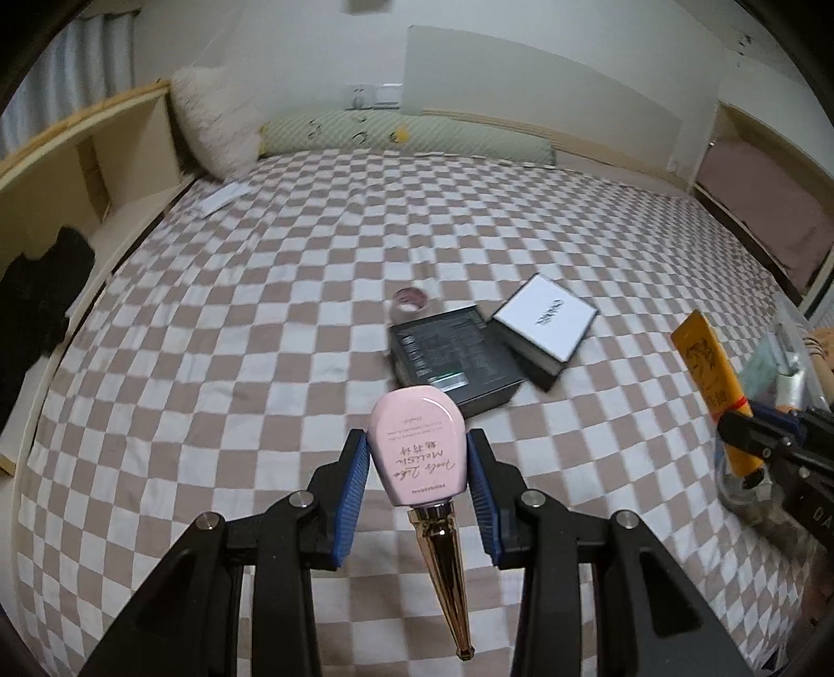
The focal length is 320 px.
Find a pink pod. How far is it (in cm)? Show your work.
Location: (418, 431)
Edge pixels: (371, 454), (465, 437)
Span in the image = √((465 − 371)² + (454 − 437)²) = 96 px
Actual span ≈ 3.3 cm
Distance = focal length × actual span / span in the image = 320 × 3.3 / 96 = 11.0 cm
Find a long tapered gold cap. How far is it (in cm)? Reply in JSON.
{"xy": [436, 527], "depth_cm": 10.1}
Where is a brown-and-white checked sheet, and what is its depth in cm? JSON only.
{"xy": [227, 360], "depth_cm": 30.6}
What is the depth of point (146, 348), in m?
0.288
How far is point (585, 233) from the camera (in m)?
0.565
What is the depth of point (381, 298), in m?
0.390
